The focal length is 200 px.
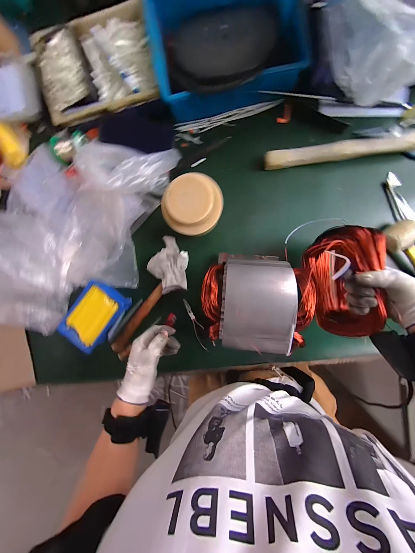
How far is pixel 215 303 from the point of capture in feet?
0.991

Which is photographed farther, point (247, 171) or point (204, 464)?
point (247, 171)

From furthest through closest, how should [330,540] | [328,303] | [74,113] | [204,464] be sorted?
[74,113] > [328,303] > [204,464] > [330,540]

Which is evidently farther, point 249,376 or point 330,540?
point 249,376

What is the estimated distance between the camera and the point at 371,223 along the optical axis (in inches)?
18.03

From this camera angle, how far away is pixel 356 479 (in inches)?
6.20

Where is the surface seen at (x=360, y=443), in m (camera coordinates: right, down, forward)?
(0.138, 0.151, 0.182)

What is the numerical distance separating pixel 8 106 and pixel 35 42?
16.0 cm

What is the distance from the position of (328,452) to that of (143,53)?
74.2 cm

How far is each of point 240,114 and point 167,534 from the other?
2.196 feet

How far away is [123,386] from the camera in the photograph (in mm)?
330

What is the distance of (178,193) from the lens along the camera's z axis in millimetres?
353

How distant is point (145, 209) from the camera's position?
1.578 ft

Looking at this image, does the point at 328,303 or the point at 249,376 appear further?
the point at 249,376

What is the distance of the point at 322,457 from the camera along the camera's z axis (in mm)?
174

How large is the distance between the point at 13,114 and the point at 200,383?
0.805 metres

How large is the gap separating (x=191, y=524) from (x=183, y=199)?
0.381m

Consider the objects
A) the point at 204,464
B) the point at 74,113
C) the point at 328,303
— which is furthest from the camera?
the point at 74,113

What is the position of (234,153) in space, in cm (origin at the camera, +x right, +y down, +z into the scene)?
(6.3, -28.9, 47.4)

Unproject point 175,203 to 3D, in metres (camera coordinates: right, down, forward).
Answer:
(-0.056, -0.130, 0.357)

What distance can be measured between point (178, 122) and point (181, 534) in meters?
0.635

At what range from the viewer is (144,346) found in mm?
356

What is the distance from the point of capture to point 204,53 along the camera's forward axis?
1.264 ft
